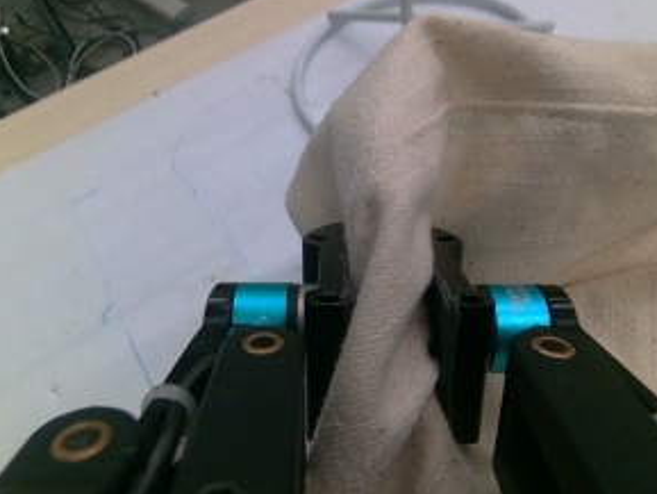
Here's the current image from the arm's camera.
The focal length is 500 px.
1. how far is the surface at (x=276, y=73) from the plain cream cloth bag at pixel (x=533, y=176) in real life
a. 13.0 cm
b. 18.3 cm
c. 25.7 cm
b
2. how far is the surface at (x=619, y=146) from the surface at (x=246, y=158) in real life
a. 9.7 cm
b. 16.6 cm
b
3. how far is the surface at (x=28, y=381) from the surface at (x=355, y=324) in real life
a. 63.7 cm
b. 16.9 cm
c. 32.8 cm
b
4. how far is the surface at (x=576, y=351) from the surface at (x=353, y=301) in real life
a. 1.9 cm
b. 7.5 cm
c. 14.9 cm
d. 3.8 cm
d
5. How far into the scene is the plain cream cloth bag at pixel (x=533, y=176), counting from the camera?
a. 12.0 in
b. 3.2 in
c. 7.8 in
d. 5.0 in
d
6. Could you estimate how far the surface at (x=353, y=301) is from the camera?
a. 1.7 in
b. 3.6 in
b
